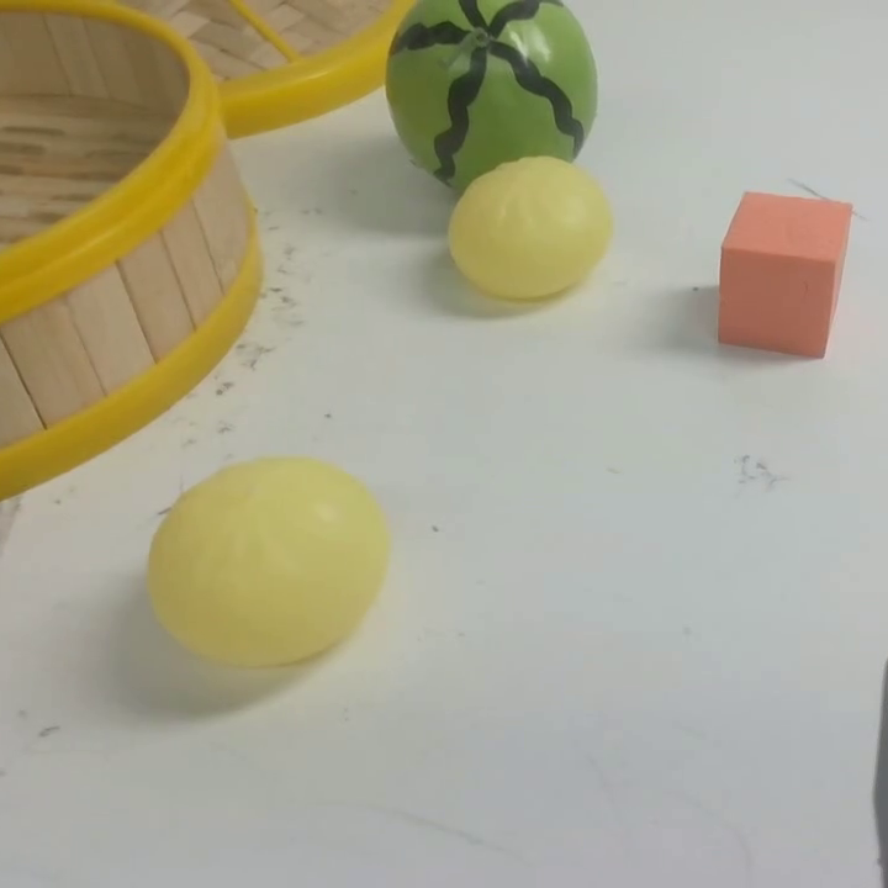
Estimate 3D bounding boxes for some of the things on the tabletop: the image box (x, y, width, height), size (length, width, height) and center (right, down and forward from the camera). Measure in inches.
yellow ball: [147, 458, 243, 209]; [2.1, 1.4, 1.5]; [-1.5, 1.2, 10.7] in

